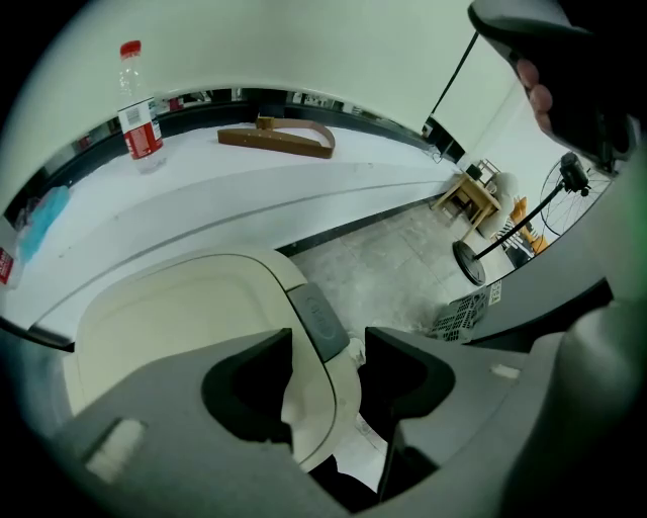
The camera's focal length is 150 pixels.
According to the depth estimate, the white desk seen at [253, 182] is 24.4 cm from the camera.
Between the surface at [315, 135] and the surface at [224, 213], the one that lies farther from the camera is the surface at [315, 135].
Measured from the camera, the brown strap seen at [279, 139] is 25.9 cm away.
